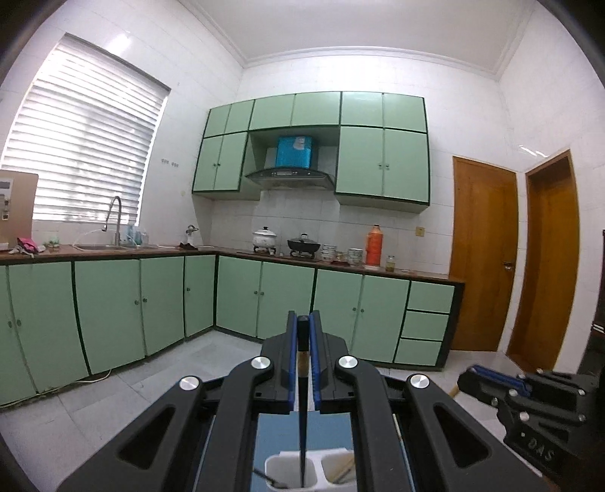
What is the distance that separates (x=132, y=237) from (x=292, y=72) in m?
2.707

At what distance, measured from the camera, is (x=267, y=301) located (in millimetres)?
1895

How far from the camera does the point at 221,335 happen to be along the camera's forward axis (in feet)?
6.475

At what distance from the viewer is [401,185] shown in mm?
1647

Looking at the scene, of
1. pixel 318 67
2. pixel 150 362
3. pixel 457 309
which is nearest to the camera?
pixel 150 362

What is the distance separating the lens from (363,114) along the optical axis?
169.3 centimetres

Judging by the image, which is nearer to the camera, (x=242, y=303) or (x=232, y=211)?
(x=242, y=303)

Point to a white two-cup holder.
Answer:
(291, 470)

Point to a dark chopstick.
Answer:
[302, 416]

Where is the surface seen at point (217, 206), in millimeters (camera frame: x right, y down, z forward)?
(-1033, -615, 2625)

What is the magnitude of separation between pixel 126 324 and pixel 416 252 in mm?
2421

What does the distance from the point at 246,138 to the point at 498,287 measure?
301.4cm

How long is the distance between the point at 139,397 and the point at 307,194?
2243mm

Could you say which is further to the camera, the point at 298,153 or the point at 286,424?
the point at 298,153

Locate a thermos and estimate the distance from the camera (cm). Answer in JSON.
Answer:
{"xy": [374, 246], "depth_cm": 168.6}

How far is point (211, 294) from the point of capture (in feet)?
6.574

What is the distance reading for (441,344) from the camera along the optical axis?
1.492 meters

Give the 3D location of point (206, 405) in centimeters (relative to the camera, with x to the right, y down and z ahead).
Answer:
(-3.2, 5.0, 6.1)

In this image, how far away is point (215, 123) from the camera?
6.968ft

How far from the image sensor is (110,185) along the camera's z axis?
4.231 ft
